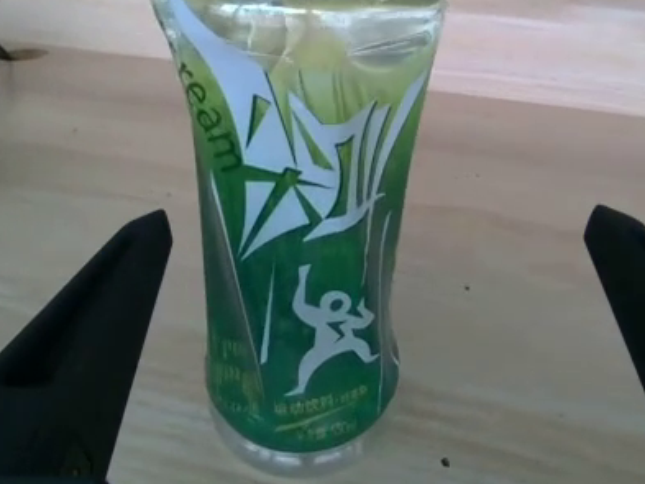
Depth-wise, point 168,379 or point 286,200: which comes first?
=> Point 286,200
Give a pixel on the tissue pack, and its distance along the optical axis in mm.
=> This photo doesn't show any tissue pack.
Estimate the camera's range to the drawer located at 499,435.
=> I can't tell, because I don't see any drawer.
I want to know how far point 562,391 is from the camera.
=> 199 millimeters
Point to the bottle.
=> 299,232
